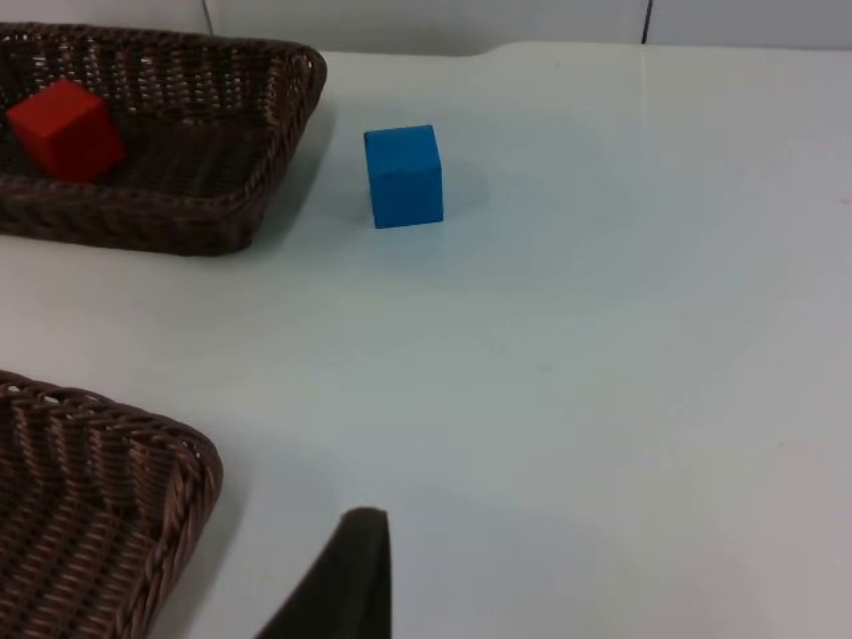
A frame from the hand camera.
the blue cube seen at (x=404, y=160) grasp width: 50 mm.
the red cube seen at (x=63, y=123) aperture needed: 64 mm.
lens-to-blue cube seen at (x=404, y=160) distance: 552 mm.
